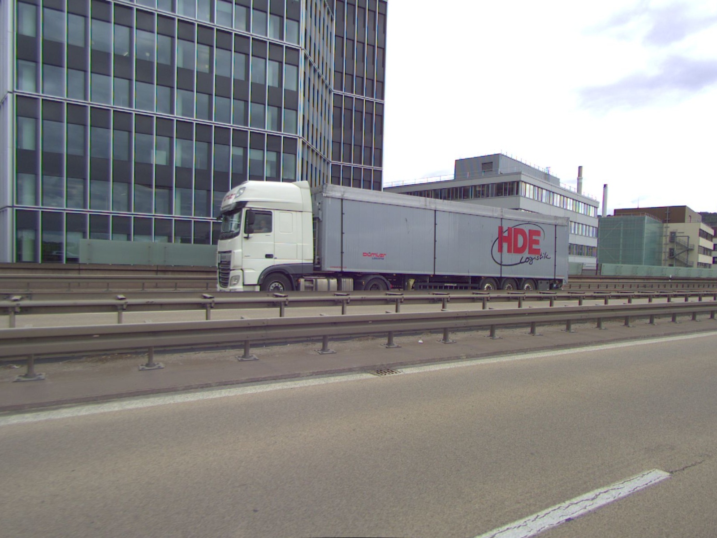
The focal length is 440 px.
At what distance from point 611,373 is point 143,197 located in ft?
130

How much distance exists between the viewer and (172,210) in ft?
130

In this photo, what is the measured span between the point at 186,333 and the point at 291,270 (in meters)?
8.48

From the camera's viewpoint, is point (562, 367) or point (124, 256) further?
point (124, 256)

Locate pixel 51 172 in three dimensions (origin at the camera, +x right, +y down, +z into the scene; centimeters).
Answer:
(-2462, -743, 3544)

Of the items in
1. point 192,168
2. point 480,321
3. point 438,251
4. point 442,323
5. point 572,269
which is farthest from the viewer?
point 192,168

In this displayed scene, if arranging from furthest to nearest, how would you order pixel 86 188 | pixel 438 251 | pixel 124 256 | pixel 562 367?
pixel 86 188, pixel 124 256, pixel 438 251, pixel 562 367

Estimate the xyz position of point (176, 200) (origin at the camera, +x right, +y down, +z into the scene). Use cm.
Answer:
(-1637, -594, 3980)

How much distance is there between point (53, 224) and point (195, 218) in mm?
10798

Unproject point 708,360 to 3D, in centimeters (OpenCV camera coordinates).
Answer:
(608, 153, 765)

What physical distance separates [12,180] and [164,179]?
10.7 meters

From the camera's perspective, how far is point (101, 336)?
5.45 m

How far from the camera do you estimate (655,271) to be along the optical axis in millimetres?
44994

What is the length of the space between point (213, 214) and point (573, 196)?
63.4 metres

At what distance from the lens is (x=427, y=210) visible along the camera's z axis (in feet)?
56.6

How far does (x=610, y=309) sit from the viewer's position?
1114 cm

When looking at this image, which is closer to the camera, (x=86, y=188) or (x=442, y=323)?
(x=442, y=323)

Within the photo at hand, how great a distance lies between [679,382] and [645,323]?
689 centimetres

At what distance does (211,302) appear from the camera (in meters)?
7.84

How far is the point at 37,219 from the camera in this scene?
34.8m

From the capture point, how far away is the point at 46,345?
510 centimetres

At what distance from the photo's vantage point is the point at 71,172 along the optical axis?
35.8 metres

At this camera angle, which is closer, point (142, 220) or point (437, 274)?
point (437, 274)
